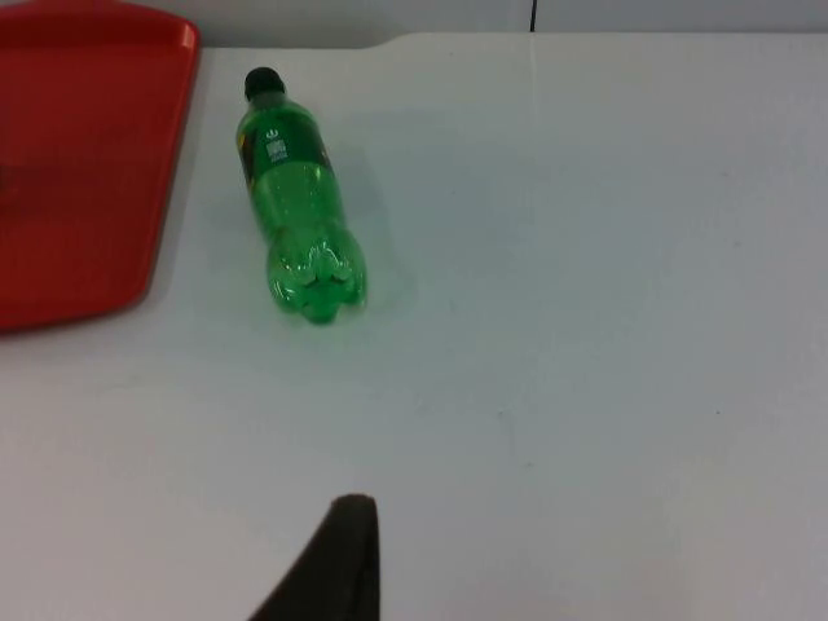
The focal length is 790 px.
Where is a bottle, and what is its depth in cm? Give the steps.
Pixel: (315, 258)
Edges: (254, 207), (335, 180)
Size in the image = √((335 - 254)² + (207 - 180)²) = 85 px
Physical size ≈ 5.6 cm
Depth = focal length × physical size / size in the image = 790 × 5.6 / 85 = 52.0 cm
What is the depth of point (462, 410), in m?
0.460
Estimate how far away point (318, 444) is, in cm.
44.7
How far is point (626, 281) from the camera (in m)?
0.525
